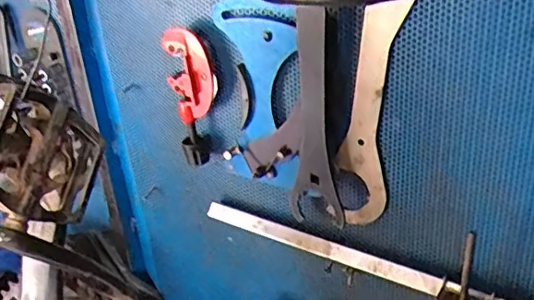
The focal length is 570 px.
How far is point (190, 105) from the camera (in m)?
0.604
